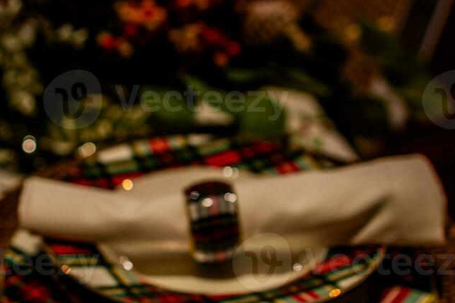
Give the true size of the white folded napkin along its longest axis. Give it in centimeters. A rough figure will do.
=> Roughly 27 centimetres.
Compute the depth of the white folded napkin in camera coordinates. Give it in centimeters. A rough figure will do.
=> About 74 centimetres from the camera.
